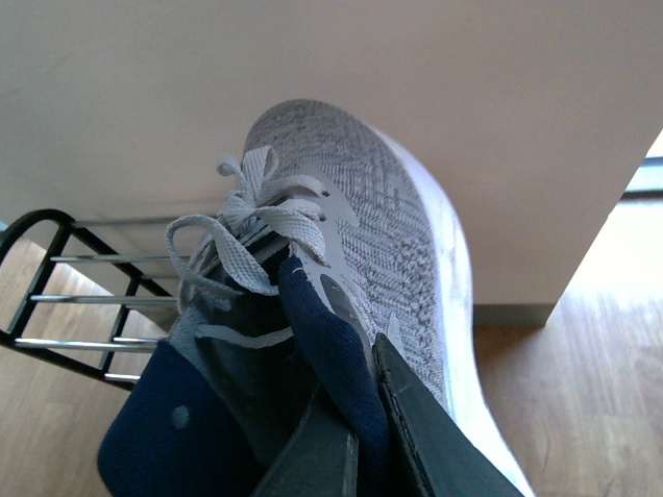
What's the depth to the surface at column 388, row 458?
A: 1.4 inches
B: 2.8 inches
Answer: B
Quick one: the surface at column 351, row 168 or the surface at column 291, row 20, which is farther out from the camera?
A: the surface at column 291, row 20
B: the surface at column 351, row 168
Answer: A
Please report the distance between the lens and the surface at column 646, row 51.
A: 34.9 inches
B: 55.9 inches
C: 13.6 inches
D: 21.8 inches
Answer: C
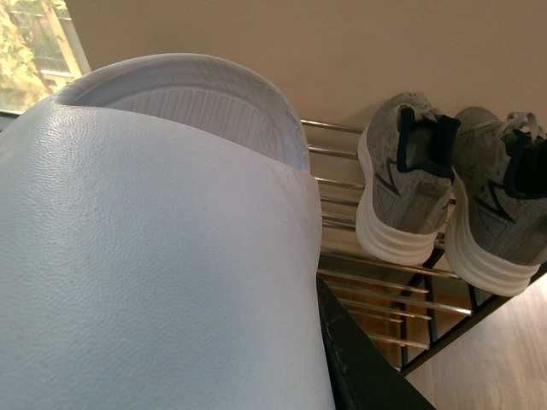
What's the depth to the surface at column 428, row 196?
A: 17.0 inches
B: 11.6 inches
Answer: B
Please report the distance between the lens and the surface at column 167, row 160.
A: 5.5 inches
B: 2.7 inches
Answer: B
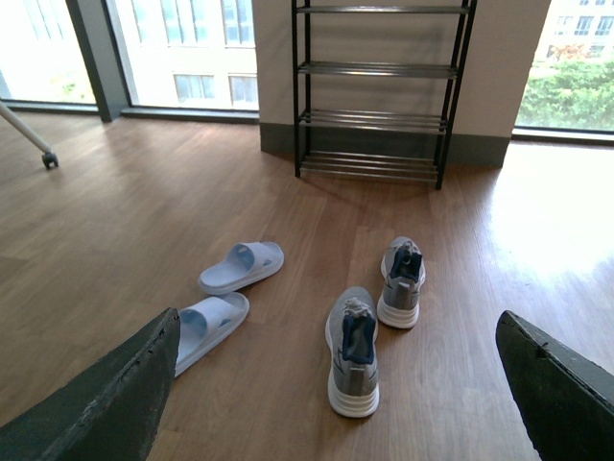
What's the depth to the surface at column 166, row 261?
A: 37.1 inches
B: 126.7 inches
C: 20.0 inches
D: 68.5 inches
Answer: A
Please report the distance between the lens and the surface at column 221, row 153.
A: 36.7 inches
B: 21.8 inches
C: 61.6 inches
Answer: C
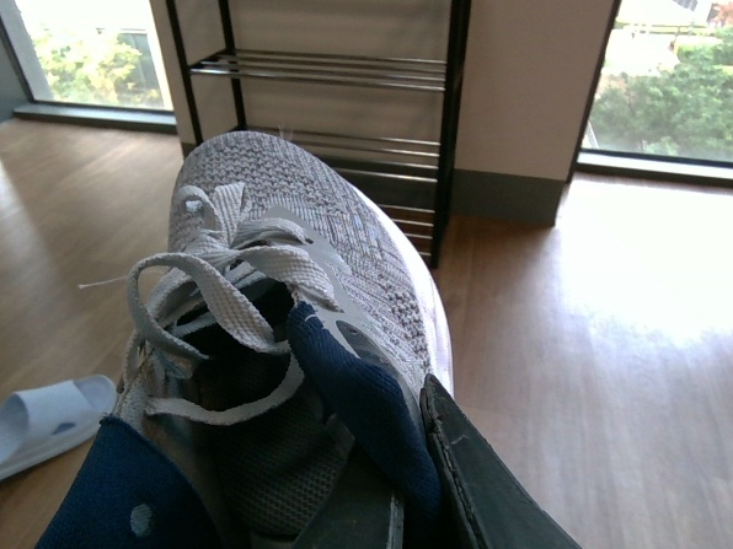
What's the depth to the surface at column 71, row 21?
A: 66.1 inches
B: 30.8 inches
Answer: A
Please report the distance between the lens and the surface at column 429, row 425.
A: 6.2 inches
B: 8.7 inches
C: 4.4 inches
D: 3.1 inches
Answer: D
